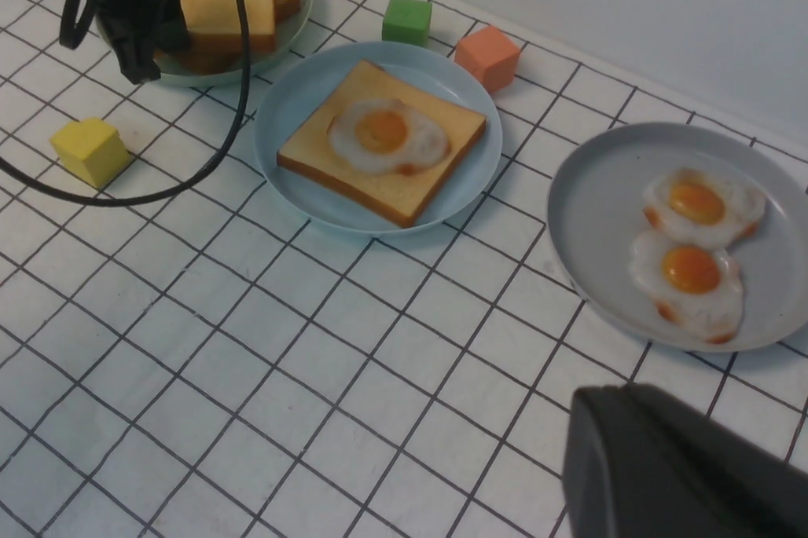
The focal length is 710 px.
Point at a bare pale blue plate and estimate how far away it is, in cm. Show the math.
Location: (418, 65)
Edge pixels: (253, 138), (501, 138)
Size in pixels = 501 - 253 = 248 px
Real size ≈ 19.0 cm
Distance = focal length · real size / size in pixels = 710 · 19.0 / 248 = 54.4 cm
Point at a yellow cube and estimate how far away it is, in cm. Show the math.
Location: (93, 154)
Edge pixels: (69, 123), (114, 176)
Size in pixels = √((114 - 69)² + (176 - 123)²) = 70 px
Real size ≈ 4.9 cm
Distance = focal length · real size / size in pixels = 710 · 4.9 / 70 = 49.7 cm
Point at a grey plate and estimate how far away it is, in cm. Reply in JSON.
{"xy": [596, 221], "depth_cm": 51.9}
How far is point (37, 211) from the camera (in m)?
0.53
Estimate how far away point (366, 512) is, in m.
0.42
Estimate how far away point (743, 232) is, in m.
0.50
